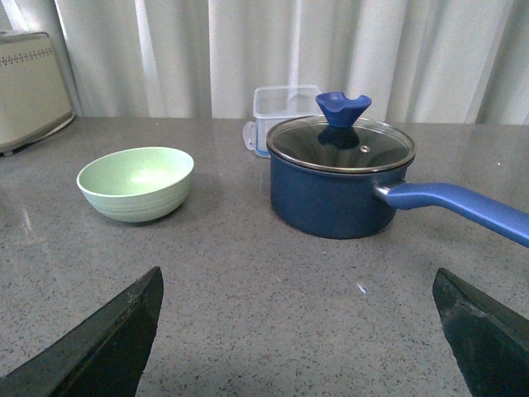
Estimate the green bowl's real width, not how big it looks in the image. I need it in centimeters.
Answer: 12.2 cm
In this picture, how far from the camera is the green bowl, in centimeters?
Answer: 44.4 cm
